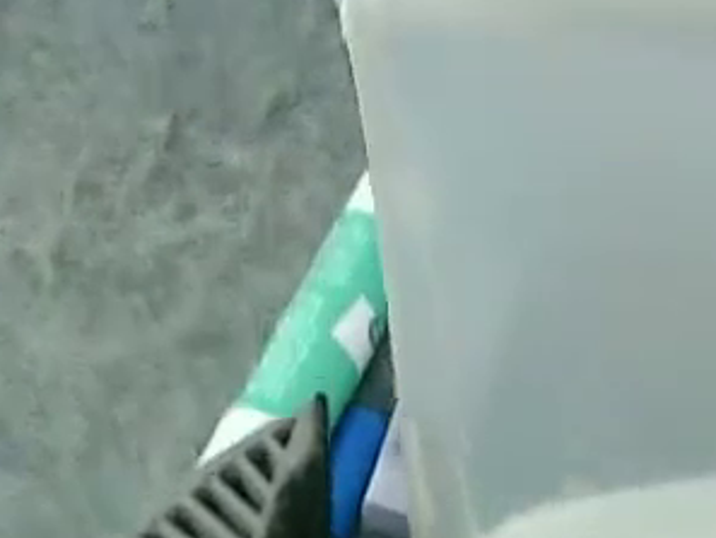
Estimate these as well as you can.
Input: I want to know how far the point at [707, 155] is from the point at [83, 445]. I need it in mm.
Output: 131 mm.
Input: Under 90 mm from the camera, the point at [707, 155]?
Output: No.
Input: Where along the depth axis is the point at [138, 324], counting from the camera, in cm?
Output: 22.8 cm.
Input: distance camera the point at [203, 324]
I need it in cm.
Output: 22.7 cm.
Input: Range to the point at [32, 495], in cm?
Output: 21.2 cm.
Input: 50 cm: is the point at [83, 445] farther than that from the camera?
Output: No.
